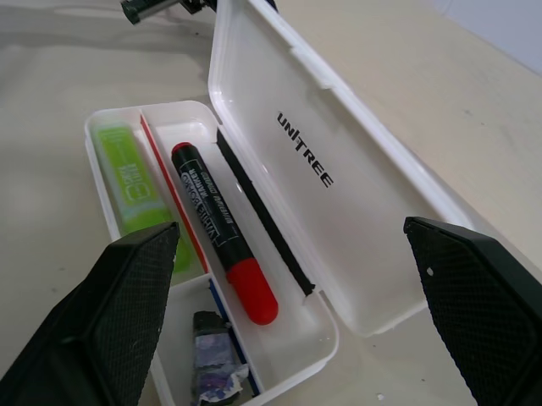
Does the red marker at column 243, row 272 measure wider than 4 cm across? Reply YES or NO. NO
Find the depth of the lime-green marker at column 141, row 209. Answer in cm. 19.7 cm
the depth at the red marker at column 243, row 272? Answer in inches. 7.2 in
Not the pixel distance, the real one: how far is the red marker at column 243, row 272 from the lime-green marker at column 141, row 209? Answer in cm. 7.1 cm
